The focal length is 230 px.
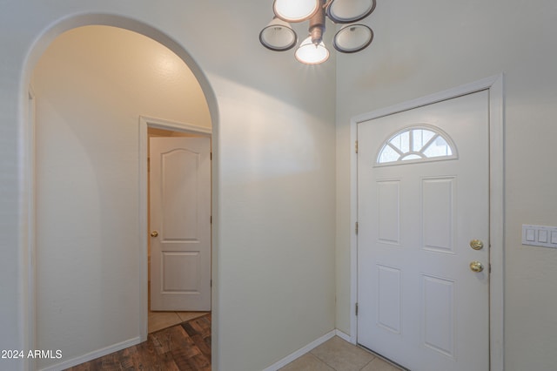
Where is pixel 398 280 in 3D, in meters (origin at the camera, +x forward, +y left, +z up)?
(1.82, -0.96, -0.77)

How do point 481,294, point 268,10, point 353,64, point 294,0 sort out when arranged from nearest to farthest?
point 294,0 → point 481,294 → point 268,10 → point 353,64

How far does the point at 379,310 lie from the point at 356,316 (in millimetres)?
251

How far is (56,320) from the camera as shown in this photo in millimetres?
1765

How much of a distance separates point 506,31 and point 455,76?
0.30 meters

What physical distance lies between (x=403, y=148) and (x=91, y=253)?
2721mm

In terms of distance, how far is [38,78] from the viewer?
171cm

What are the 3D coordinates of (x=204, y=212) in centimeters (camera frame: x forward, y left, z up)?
(269, 88, -32)

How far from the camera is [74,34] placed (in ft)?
6.03

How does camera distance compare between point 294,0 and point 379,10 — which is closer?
point 294,0

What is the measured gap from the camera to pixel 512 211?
52.5 inches

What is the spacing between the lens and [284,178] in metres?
1.83

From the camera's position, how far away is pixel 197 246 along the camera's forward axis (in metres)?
2.66

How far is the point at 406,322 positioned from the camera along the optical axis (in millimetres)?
1760

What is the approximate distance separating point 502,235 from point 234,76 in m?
1.97

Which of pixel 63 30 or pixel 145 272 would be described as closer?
pixel 63 30

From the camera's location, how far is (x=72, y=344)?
1816mm

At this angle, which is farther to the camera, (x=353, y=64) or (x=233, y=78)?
(x=353, y=64)

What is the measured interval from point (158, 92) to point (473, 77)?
102 inches

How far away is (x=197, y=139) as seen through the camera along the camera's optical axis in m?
2.67

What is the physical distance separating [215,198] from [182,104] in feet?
4.66

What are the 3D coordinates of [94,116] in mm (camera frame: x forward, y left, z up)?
(1930, 1576, 592)

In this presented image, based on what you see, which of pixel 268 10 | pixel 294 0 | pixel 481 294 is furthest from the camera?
pixel 268 10
